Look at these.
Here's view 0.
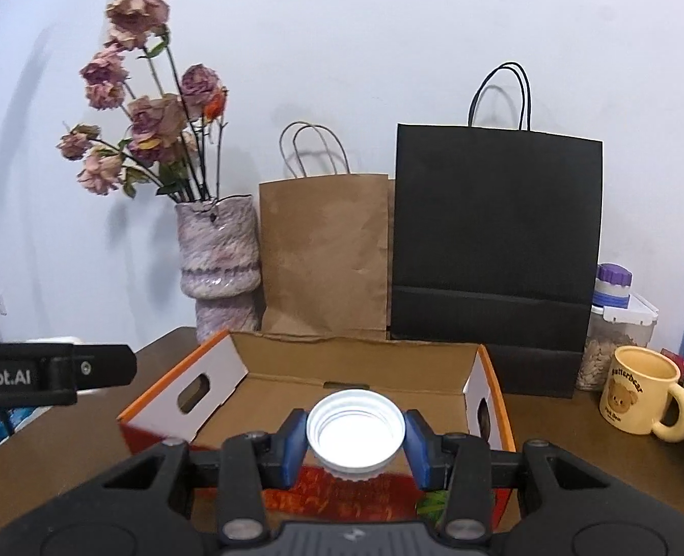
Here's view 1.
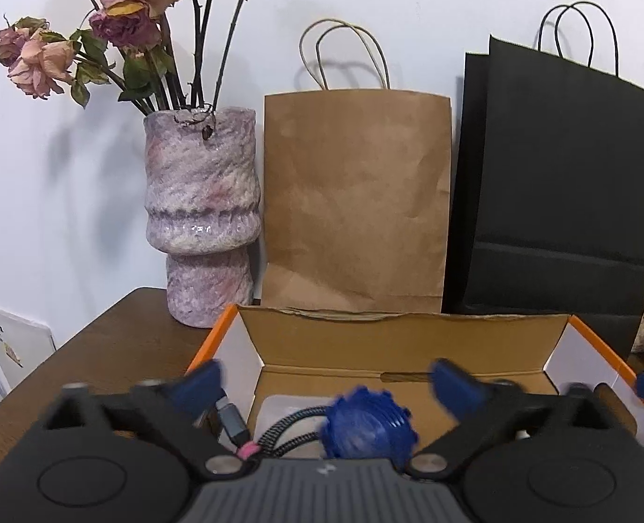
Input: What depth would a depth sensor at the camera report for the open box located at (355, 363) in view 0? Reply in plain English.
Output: About 45.4 centimeters.
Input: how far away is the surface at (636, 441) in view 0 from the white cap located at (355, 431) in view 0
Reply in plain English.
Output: Approximately 39.2 centimeters.
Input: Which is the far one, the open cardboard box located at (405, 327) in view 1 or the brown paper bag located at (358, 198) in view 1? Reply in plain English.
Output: The brown paper bag is more distant.
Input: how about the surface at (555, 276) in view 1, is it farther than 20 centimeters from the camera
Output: Yes.
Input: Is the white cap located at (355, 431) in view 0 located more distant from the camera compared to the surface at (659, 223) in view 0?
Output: No.
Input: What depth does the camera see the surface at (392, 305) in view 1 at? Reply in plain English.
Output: 36.0 centimeters from the camera.
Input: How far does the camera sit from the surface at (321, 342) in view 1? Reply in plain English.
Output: It's about 29.8 centimeters away.
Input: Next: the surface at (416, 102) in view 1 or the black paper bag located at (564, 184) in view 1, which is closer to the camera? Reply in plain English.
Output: I'd say the black paper bag located at (564, 184) in view 1.
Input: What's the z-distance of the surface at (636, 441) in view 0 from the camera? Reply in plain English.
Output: Somewhere near 30.1 centimeters.
